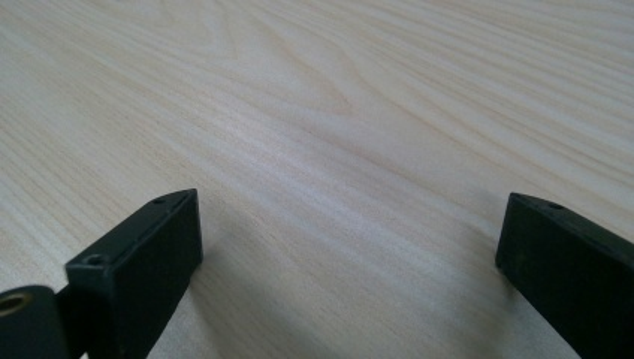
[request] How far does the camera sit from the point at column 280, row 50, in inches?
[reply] It's about 5.6 in away.
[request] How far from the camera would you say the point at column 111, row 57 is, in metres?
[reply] 0.139 m.
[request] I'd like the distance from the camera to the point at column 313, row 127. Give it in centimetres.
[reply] Estimated at 12.3 cm.
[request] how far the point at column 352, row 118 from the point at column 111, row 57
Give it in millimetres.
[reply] Close to 107 mm.
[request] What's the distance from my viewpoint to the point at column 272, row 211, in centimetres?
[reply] Roughly 10.7 cm.
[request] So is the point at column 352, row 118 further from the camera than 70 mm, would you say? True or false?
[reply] True.
